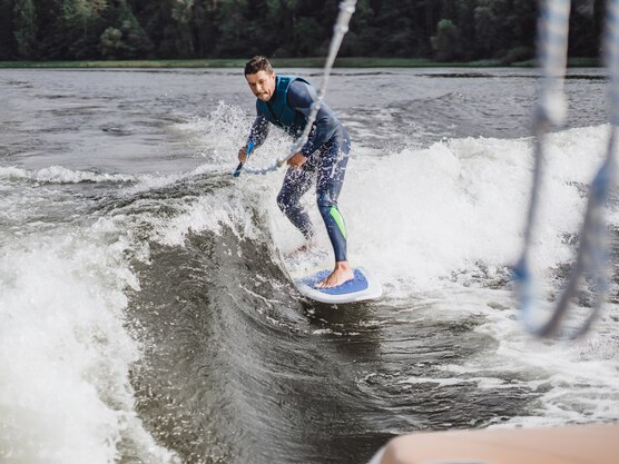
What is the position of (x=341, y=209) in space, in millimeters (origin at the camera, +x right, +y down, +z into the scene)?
(395, -278, 8575)

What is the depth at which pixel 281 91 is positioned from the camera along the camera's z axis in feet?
20.8

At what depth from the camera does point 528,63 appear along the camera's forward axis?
163ft

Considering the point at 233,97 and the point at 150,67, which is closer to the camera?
the point at 233,97

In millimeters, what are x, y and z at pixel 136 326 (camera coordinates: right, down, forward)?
(-1152, 630, 4559)

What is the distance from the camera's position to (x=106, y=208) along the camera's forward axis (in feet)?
27.0

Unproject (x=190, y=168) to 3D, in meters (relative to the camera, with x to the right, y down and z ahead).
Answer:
(-2.06, -1.10, 11.91)

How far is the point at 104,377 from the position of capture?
384cm

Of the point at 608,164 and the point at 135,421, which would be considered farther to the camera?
the point at 135,421

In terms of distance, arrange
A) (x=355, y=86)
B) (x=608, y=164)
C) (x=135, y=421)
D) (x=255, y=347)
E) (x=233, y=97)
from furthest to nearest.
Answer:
(x=355, y=86) → (x=233, y=97) → (x=255, y=347) → (x=135, y=421) → (x=608, y=164)

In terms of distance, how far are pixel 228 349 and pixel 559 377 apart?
7.23 feet

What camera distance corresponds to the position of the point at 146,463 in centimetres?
328

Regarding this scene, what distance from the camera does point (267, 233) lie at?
7715 millimetres

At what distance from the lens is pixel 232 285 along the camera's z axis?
6013mm

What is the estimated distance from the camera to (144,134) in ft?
56.9

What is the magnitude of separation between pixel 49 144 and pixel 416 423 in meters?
13.3

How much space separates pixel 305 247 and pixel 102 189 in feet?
12.6

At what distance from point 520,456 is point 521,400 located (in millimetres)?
2475

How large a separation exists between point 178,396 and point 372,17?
258 ft

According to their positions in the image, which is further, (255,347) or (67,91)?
(67,91)

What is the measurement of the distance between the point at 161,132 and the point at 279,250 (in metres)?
10.9

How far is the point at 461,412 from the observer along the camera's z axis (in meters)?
4.09

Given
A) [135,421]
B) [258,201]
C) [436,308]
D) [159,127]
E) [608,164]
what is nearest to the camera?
[608,164]
